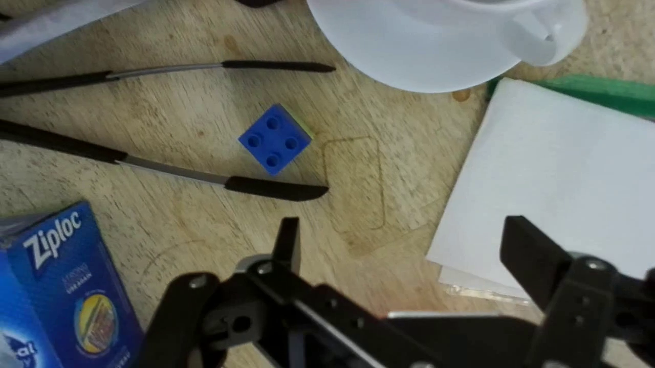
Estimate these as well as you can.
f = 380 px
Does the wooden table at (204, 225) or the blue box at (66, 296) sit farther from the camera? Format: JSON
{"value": "wooden table"}
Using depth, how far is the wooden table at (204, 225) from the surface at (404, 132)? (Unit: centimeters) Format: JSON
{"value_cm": 16.5}
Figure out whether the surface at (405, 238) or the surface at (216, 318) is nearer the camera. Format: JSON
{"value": "surface at (216, 318)"}
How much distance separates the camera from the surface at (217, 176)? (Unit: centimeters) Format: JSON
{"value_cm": 27.5}
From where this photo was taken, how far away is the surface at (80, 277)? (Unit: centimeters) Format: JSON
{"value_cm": 25.9}
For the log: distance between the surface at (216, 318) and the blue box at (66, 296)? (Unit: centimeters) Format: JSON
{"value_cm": 19.7}
